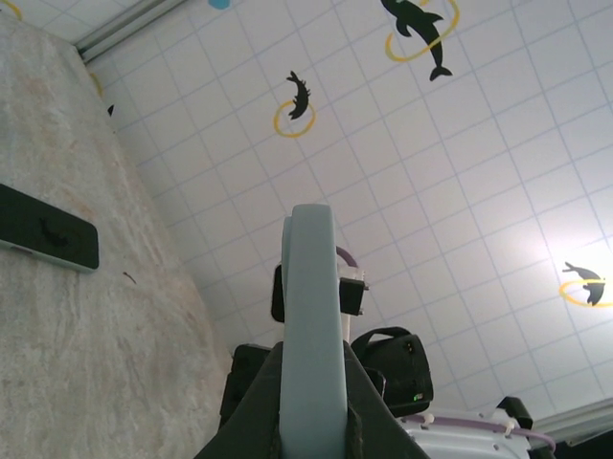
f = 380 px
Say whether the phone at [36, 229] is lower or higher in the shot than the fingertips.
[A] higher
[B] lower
A
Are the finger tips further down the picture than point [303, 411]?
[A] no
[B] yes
A
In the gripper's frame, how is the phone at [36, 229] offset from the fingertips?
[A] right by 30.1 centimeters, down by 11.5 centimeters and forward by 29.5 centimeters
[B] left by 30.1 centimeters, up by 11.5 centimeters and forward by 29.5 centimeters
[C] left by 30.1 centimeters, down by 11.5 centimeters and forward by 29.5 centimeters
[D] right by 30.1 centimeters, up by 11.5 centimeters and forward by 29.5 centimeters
C
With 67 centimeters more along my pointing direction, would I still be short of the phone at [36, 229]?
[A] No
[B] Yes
A
